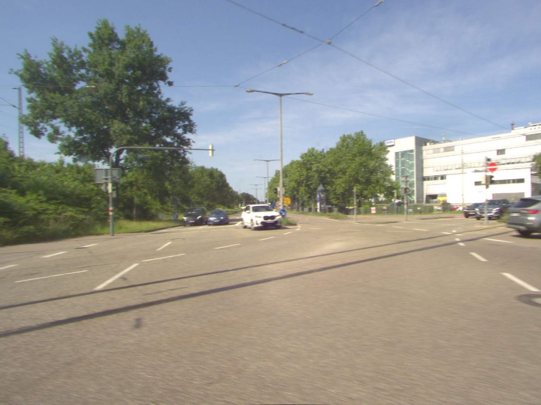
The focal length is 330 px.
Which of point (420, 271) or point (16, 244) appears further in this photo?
point (16, 244)

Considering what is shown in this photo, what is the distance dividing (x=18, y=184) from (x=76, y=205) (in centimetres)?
497

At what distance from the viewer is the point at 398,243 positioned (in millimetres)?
12199

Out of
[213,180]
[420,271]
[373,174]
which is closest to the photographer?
[420,271]

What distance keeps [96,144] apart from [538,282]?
39.2 metres

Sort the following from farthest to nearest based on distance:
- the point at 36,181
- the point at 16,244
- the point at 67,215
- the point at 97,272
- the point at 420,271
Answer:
the point at 36,181, the point at 67,215, the point at 16,244, the point at 97,272, the point at 420,271

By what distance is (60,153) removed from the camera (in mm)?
39099

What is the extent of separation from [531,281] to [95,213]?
89.9 ft

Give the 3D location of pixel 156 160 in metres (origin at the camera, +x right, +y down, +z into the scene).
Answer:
(-11.64, -4.16, 34.79)

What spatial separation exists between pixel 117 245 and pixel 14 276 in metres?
6.39

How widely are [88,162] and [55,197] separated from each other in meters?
17.6

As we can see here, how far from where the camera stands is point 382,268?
745cm

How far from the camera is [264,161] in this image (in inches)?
2440

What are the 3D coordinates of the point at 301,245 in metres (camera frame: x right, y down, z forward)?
(1.16, 1.55, 12.30)

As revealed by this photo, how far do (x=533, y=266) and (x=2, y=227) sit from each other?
68.8 feet

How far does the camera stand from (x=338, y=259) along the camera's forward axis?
29.6 feet

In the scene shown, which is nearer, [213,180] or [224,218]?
[224,218]

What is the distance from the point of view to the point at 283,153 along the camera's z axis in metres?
26.3

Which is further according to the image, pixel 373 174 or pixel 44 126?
pixel 373 174

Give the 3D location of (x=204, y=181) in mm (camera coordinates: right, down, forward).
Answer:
(-12412, -3788, 63737)

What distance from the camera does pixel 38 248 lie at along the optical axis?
47.5 ft

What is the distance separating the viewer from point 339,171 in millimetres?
65350

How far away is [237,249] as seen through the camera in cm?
1158
